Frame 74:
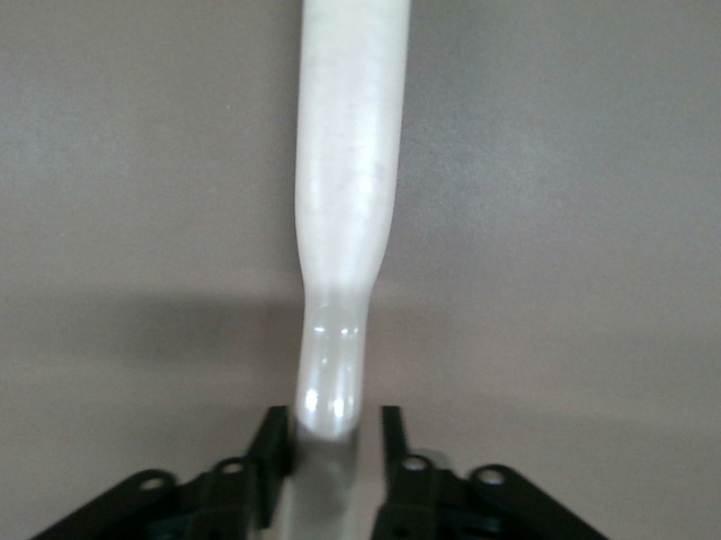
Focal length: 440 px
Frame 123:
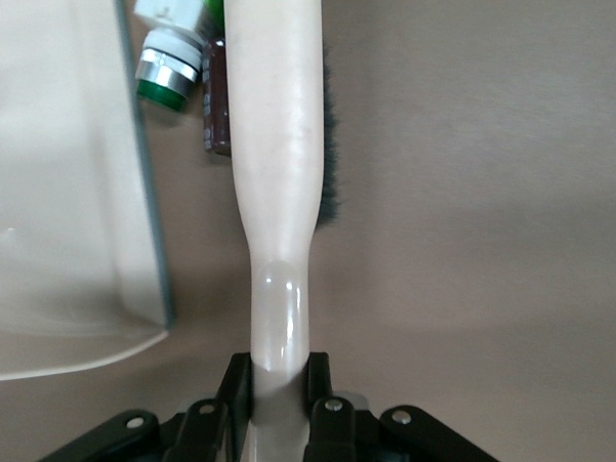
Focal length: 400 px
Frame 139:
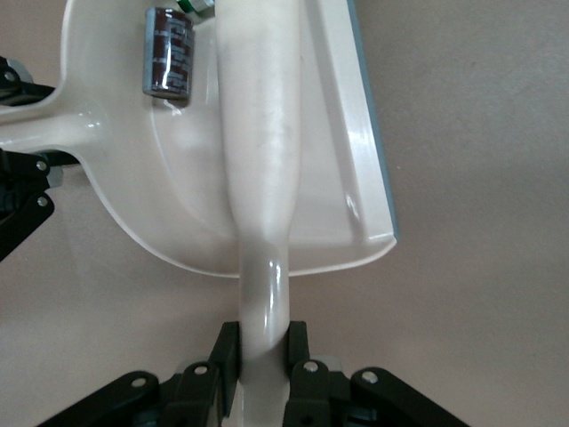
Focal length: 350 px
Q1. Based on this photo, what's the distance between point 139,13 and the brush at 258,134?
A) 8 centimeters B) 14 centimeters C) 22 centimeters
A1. B)

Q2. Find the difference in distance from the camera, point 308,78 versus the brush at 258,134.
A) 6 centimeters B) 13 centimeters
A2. A)

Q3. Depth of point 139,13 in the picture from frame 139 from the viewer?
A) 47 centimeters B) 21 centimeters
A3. B)

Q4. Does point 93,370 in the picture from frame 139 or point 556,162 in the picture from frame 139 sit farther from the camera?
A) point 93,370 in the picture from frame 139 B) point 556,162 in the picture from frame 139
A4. A)

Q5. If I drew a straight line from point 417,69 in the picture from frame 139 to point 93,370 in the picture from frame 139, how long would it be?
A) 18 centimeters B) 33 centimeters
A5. B)

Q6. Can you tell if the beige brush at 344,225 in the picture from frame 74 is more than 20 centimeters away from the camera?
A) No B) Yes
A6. A)

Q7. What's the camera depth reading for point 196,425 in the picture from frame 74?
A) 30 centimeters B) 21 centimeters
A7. B)

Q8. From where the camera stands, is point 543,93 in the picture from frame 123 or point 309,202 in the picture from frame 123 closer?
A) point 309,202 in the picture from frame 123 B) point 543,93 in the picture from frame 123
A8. A)

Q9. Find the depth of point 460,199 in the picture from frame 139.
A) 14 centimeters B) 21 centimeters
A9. B)

